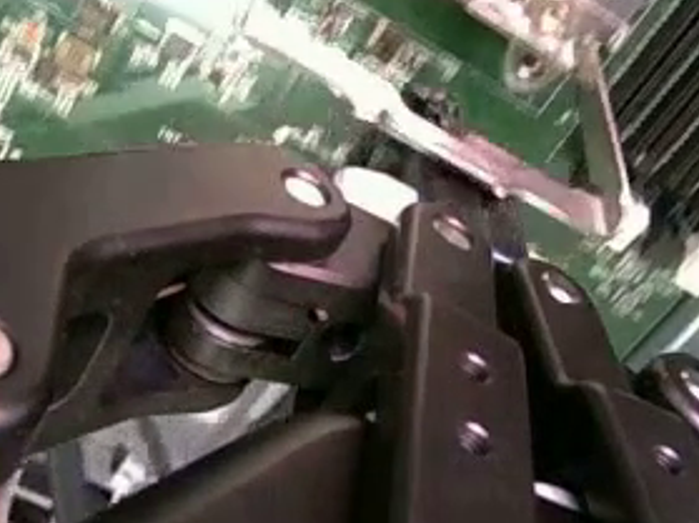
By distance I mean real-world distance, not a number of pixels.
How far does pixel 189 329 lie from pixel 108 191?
0.069ft

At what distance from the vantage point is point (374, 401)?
0.329 feet

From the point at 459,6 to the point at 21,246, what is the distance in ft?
0.403

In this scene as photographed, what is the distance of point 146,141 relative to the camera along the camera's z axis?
206mm

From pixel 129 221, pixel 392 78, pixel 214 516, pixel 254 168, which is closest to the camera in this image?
pixel 214 516

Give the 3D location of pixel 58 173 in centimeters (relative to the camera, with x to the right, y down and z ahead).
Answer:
(-2.9, -0.9, 9.8)

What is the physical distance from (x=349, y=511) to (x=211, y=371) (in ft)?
0.124

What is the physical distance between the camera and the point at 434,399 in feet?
0.289

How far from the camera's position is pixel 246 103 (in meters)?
0.201

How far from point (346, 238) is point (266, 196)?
0.054ft

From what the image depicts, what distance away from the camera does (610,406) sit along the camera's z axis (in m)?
0.103

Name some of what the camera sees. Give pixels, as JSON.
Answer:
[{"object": "thin retention lever", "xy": [595, 131]}]

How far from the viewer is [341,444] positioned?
0.089 metres

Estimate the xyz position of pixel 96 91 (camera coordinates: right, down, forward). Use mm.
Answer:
(-51, -34, 200)

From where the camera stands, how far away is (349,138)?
8.04 inches

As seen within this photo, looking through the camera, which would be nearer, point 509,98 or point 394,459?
point 394,459

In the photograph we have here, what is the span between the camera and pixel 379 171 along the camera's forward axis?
160 mm

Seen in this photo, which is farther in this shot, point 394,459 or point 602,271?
point 602,271
